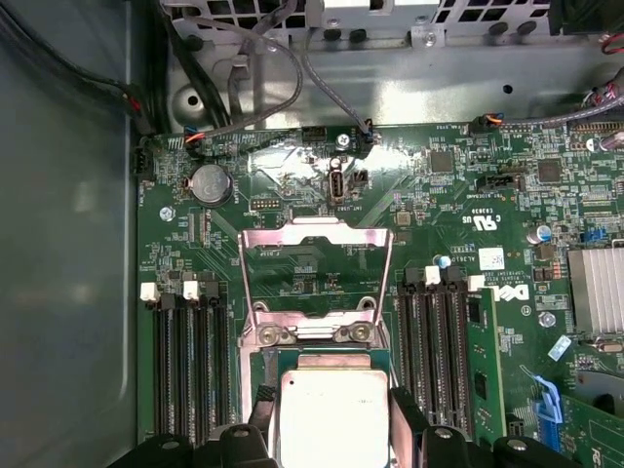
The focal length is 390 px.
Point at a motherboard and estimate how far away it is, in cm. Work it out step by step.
Pixel: (490, 272)
Edge pixels: (138, 294), (617, 294)
Size in the image = 617 - 138 = 479 px
Actual size: about 23.3 cm
Distance = focal length * actual size / size in the image = 390 * 23.3 / 479 = 19.0 cm
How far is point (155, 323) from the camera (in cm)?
19.3
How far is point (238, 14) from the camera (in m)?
0.206
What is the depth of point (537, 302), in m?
0.199
